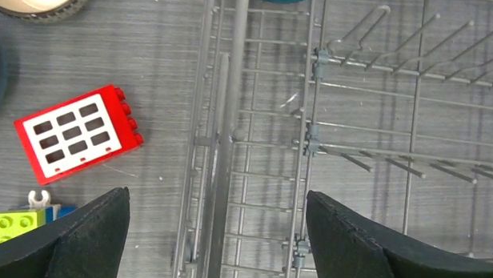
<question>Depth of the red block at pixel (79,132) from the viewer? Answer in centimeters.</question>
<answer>31.7 centimeters</answer>
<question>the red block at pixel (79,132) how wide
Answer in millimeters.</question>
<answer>62 millimeters</answer>
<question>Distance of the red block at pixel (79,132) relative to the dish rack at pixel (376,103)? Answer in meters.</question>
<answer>0.313 meters</answer>
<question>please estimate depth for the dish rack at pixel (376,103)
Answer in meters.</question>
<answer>0.384 meters</answer>
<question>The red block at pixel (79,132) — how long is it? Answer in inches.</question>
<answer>3.9 inches</answer>
